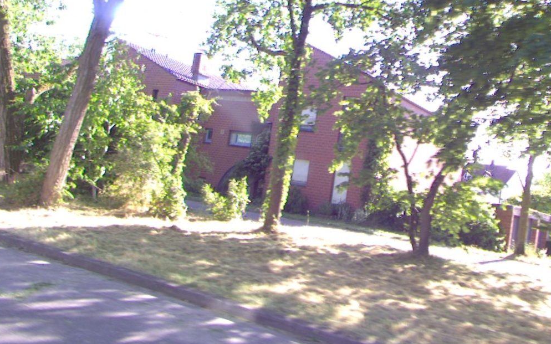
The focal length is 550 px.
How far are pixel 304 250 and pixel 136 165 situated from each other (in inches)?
197

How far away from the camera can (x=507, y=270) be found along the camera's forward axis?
43.4 ft

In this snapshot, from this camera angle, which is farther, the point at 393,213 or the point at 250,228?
the point at 393,213

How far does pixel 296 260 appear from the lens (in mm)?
10801

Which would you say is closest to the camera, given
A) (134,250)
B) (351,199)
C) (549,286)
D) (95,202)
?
(134,250)

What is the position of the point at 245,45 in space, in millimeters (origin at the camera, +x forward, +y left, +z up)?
(19104, 960, 4178)

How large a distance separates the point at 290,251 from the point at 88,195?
8920 millimetres

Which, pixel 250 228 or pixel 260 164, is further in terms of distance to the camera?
pixel 260 164

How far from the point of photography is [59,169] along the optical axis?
1216 centimetres

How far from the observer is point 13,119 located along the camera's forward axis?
1665 cm

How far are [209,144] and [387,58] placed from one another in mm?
20031

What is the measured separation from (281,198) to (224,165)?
1779 cm

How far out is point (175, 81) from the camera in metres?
32.1

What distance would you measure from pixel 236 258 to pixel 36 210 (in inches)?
179

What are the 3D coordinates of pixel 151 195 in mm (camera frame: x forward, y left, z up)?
(14470, 3059, -584)

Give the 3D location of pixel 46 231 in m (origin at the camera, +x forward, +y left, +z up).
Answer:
(9.86, 3.78, -0.96)

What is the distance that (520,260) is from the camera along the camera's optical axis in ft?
55.6

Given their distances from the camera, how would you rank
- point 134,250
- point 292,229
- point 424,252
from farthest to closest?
point 292,229
point 424,252
point 134,250

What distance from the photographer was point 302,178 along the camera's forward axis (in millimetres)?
26217

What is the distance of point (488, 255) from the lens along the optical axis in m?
17.6

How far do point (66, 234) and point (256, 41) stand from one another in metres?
10.8

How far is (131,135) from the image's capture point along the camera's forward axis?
14.9m

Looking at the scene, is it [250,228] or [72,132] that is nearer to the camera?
[72,132]
